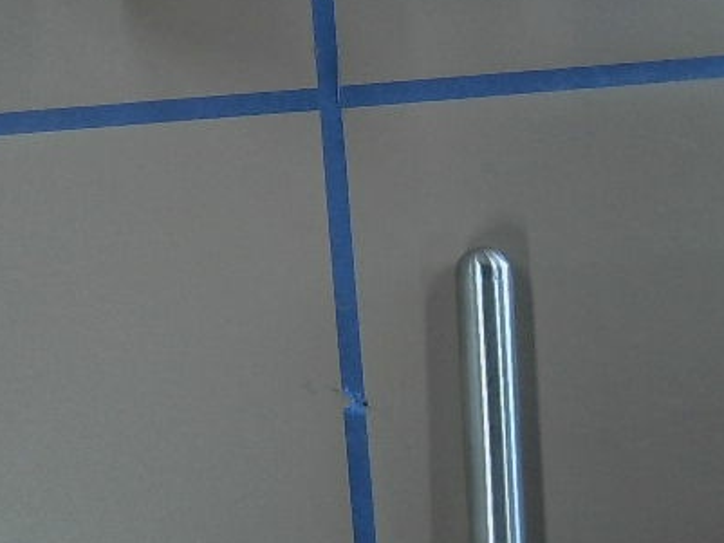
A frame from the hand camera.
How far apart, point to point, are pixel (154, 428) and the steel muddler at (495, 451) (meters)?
0.150 m
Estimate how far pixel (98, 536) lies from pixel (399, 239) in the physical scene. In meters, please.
0.190 m
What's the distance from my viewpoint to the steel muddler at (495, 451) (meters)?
0.370 m
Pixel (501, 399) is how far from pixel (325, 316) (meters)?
0.083 m
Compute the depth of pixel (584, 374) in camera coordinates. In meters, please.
0.385 m
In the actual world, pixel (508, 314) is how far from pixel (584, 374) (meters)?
0.049 m
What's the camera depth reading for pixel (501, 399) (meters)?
0.368 m
